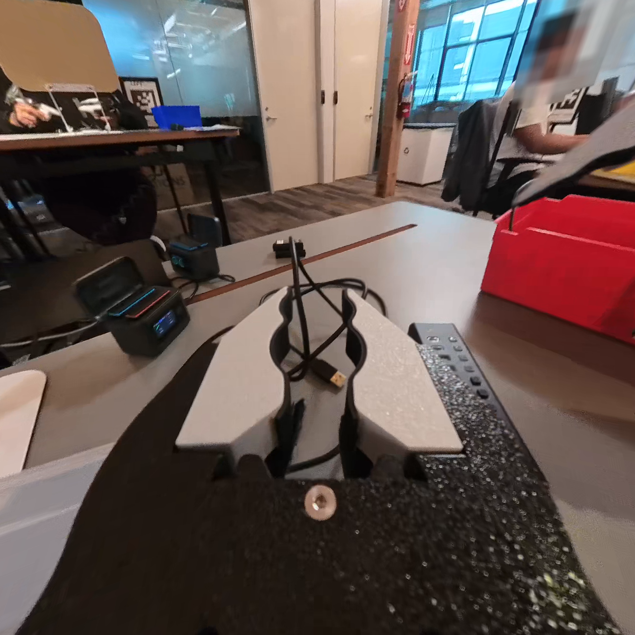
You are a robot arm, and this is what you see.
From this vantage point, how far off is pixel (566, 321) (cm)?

33.5

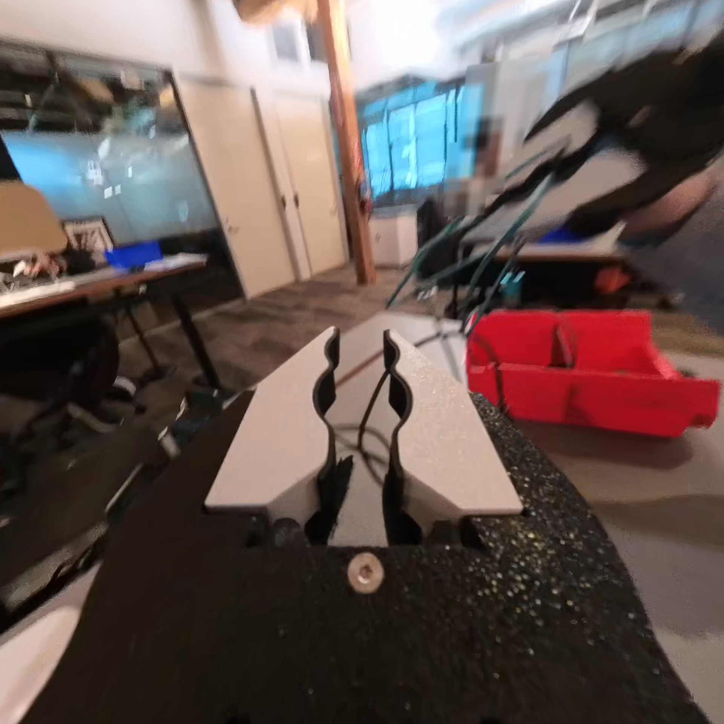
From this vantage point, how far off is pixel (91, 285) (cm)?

123.2

